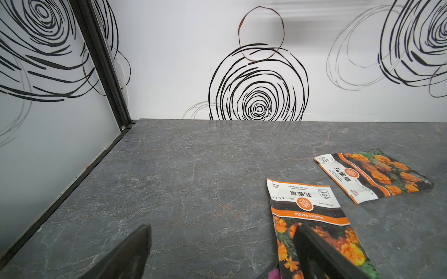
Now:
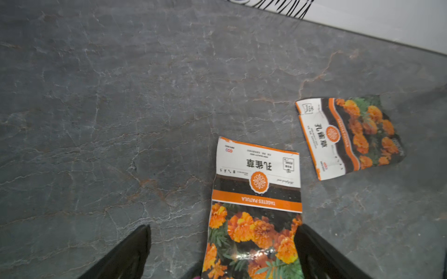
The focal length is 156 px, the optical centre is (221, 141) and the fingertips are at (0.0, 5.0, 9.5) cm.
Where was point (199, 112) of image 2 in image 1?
[250, 168]
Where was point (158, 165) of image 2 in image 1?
[231, 196]
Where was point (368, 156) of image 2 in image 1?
[393, 185]
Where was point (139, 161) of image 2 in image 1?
[219, 195]
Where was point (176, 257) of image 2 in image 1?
[255, 256]
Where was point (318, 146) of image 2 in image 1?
[343, 181]
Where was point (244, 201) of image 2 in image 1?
[297, 215]
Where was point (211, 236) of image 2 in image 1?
[279, 237]
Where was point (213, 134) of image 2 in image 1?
[262, 179]
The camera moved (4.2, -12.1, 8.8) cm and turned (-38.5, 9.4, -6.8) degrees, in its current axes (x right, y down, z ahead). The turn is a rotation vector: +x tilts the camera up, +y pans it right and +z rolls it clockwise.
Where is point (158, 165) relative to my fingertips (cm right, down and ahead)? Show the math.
Match in image 1: (231, 196)
Lens distortion: small
Without the rotation = (231, 196) rotated by (38.5, -9.4, 6.8) degrees = (204, 86)
Parallax in y = 86 - 165 = -79 px
Pixels from centre = 86 - 141 = -55 px
Depth = (focal length · move down - pixels from centre · move ahead) / parallax = (156 · (-12.1) - (-55) · 8.8) / (-79) = (-1887.6 - (-484)) / (-79) = -1403.6 / (-79) = 17.8 cm
Right of the camera = (x - centre x) · depth / focal length = (158 - 221) · 17.8 / 156 = -7.2 cm
Down from the camera = (y - centre y) · depth / focal length = (165 - 141) · 17.8 / 156 = 2.7 cm
From the fingertips = (right, down, depth) - fingertips = (-7.2, 2.7, 17.8) - (0.0, 5.0, 9.5) = (-7.2, -2.3, 8.3) cm
If I closed now, would that point be between the fingertips? no
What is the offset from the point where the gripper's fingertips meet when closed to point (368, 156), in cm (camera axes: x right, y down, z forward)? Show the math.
Match in image 1: (393, 185)
Lens distortion: small
Without the rotation = (393, 185) rotated by (38.5, -9.4, 6.8) degrees = (346, 94)
Parallax in y = 94 - 156 = -62 px
Pixels from centre = 94 - 141 = -47 px
Depth = (focal length · move down - pixels from centre · move ahead) / parallax = (156 · (-12.1) - (-47) · 8.8) / (-62) = (-1887.6 - (-413.6)) / (-62) = -1474 / (-62) = 23.8 cm
Right of the camera = (x - centre x) · depth / focal length = (368 - 221) · 23.8 / 156 = 22.4 cm
Down from the camera = (y - centre y) · depth / focal length = (156 - 141) · 23.8 / 156 = 2.3 cm
From the fingertips = (right, down, depth) - fingertips = (22.4, 2.3, 23.8) - (0.0, 5.0, 9.5) = (22.4, -2.7, 14.3) cm
If I closed now, would that point be between the fingertips? no
